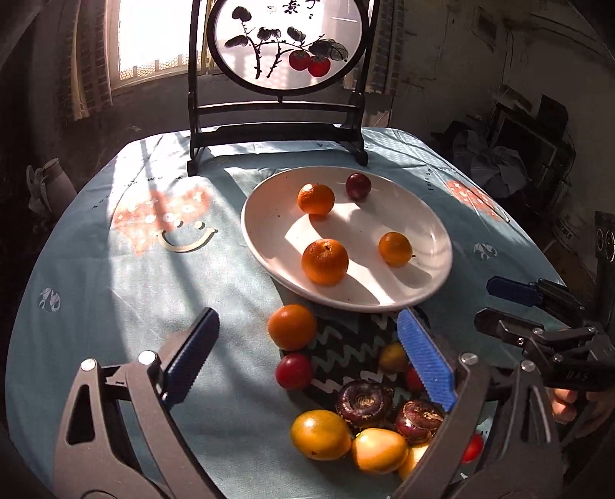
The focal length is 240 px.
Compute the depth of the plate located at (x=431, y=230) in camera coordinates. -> 292 mm, roughly.
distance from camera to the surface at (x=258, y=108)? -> About 401 mm from the camera.
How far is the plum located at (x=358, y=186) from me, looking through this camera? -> Roughly 334 mm.
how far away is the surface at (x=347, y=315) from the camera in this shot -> Roughly 213 mm from the viewpoint.
